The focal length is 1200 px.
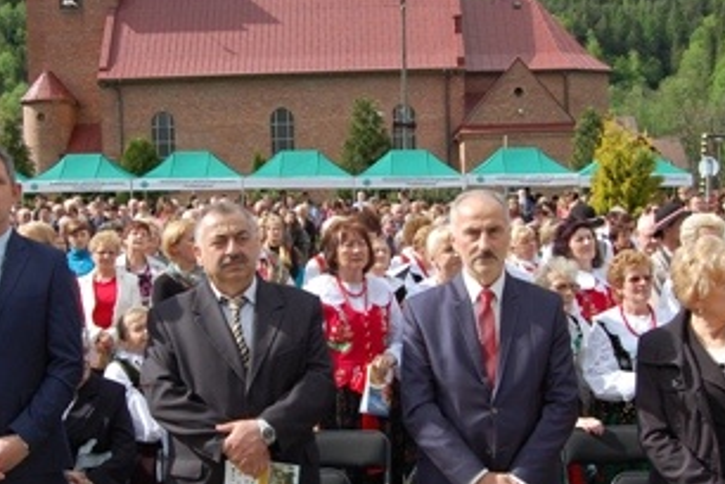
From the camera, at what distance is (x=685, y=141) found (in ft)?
262

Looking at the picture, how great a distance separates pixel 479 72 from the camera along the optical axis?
59.9 metres

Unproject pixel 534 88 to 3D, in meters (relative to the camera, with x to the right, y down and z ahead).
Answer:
(8.26, -7.36, 58.37)

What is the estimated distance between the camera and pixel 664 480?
14.3 ft

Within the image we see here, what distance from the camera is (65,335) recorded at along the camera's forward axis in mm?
4492

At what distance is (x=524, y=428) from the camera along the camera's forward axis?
4.32m

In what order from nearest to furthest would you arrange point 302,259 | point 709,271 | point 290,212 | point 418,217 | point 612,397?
point 709,271 → point 612,397 → point 418,217 → point 302,259 → point 290,212

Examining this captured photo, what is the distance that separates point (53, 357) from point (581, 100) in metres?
57.4

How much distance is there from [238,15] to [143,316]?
55.4 metres

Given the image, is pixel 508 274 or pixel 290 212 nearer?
pixel 508 274

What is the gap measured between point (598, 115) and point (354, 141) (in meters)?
11.3

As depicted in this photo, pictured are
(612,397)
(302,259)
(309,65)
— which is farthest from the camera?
(309,65)

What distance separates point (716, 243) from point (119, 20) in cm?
5712

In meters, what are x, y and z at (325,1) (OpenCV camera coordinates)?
(-1.88, -12.21, 61.16)

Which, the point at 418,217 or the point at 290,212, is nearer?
the point at 418,217

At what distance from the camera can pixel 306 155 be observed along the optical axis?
1357 inches

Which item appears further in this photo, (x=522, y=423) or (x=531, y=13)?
(x=531, y=13)

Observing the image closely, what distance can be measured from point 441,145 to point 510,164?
26.1 meters

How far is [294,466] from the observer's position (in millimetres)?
4303

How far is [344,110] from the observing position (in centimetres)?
5884

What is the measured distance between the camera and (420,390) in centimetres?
438

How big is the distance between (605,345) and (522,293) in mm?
2079

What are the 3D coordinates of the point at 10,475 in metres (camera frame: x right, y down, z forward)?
(-1.30, 0.86, 4.37)
